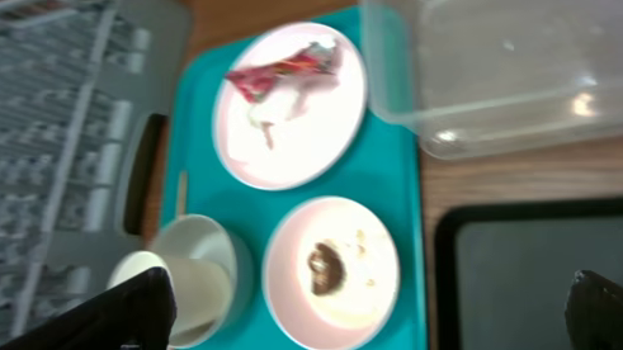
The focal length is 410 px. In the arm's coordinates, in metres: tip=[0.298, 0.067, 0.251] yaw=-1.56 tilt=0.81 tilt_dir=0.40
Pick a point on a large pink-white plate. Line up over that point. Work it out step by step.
Large pink-white plate: at (314, 137)
Where the gripper would land: (494, 277)
Error right in the picture ≈ -0.167 m
Error up in the picture ≈ 0.135 m
Picture right, in the arm's axes = (cos(yaw), sin(yaw)) = (cos(-1.56), sin(-1.56)) = (0.011, -1.000)
Picture up, in the arm's axes = (-sin(yaw), cos(yaw)) = (1.000, 0.011)
Move = error right × picture right + error up × picture up = -0.167 × (0.011, -1.000) + 0.135 × (1.000, 0.011) = (0.133, 0.168) m
Goal = tip + move = (0.298, 0.067) + (0.133, 0.168) = (0.431, 0.235) m
Distance to move = √(0.133² + 0.168²) = 0.214 m
Lined up before the move (within 0.02 m)? 0.214 ≥ 0.02, so no
